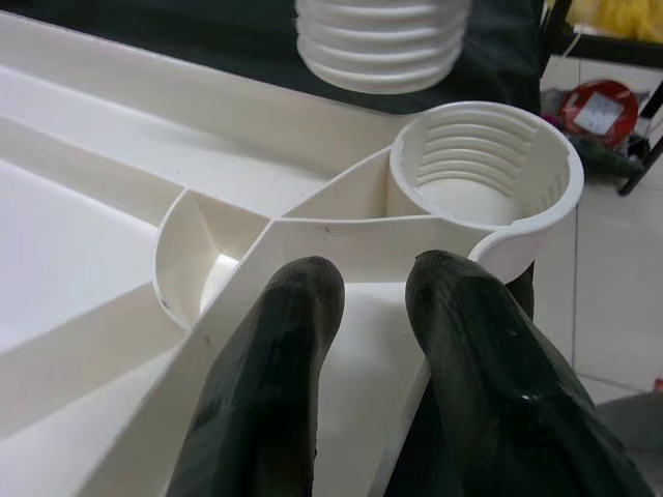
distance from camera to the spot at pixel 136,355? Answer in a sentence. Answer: From where the picture was taken, the spot at pixel 136,355 is about 12.8 cm away.
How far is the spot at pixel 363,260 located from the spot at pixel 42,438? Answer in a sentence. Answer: The spot at pixel 363,260 and the spot at pixel 42,438 sit about 10.5 cm from each other.
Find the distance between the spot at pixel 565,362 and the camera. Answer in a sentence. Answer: The distance from the camera to the spot at pixel 565,362 is 6.3 cm.
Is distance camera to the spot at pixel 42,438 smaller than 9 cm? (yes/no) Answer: no
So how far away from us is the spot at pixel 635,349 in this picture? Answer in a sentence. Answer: Looking through the camera, the spot at pixel 635,349 is about 83.1 cm away.
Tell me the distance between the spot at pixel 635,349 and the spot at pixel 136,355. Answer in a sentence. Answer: The real-world distance between the spot at pixel 635,349 and the spot at pixel 136,355 is approximately 97.1 cm.
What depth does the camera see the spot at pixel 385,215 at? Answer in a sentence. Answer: The distance from the camera to the spot at pixel 385,215 is 15.8 cm.
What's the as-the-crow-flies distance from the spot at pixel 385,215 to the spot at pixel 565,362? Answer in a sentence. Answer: The vector from the spot at pixel 385,215 to the spot at pixel 565,362 has a length of 10.1 cm.
